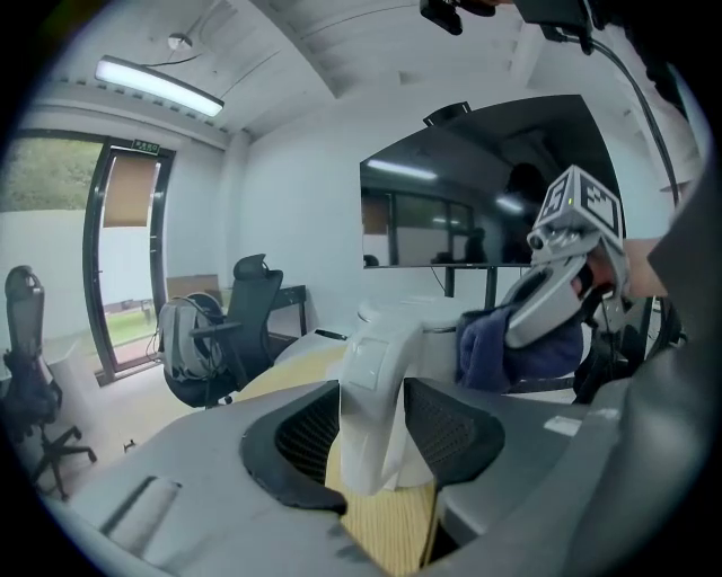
### Which one is closer up, the spot at pixel [401, 211] or the spot at pixel [470, 222]?
(A) the spot at pixel [401, 211] (B) the spot at pixel [470, 222]
B

### Which lies at the greater depth: the spot at pixel [393, 160] or the spot at pixel [284, 303]?
(A) the spot at pixel [284, 303] (B) the spot at pixel [393, 160]
A

### Tell me if the spot at pixel [290, 141] is nearer to the camera than 20 in.
(A) Yes (B) No
B

### What's the distance to the spot at pixel [232, 228] from the camera position?
(A) 257.7 in (B) 32.3 in (C) 64.6 in (D) 129.0 in
C

### From where this photo was taken, how far away is the spot at pixel [423, 161]?
(A) 26.6 in (B) 15.0 in
A

### Roughly how far is the spot at pixel [401, 211] from the spot at pixel [232, 228] in the actual scene?
(A) 54.6 in (B) 76.5 in
B

